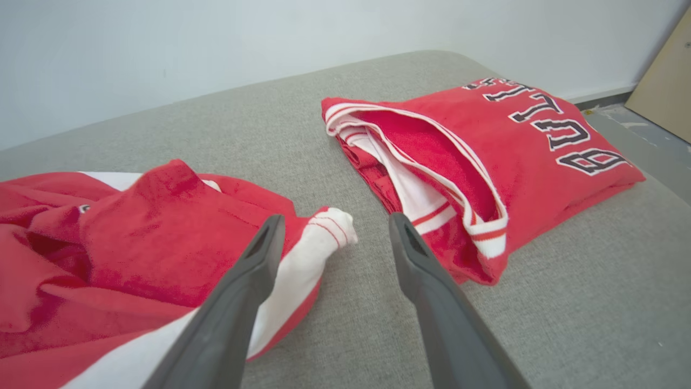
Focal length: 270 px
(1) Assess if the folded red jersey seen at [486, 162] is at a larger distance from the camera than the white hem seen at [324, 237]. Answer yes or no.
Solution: yes
